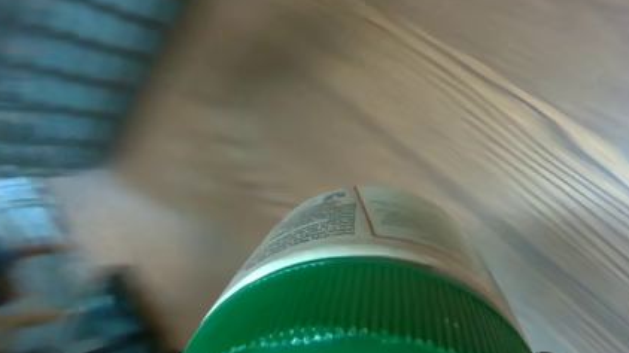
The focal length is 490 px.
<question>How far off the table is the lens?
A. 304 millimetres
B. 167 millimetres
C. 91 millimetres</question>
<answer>A</answer>
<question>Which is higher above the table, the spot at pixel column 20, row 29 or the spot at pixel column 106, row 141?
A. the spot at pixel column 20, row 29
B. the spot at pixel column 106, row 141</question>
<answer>A</answer>
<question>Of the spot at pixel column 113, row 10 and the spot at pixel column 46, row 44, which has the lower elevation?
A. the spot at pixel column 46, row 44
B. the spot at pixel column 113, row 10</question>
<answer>B</answer>
